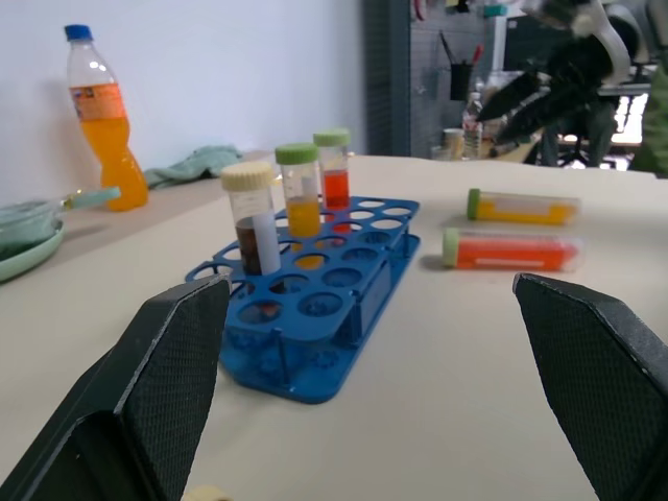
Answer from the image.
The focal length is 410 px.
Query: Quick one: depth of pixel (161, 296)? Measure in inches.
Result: 3.0 inches.
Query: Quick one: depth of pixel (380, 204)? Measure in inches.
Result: 17.0 inches.
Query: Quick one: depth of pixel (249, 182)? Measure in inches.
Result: 10.2 inches.
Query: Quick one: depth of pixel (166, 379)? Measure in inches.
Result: 2.7 inches.
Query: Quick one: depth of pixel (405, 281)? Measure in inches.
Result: 14.1 inches.
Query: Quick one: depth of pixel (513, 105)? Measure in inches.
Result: 16.9 inches.
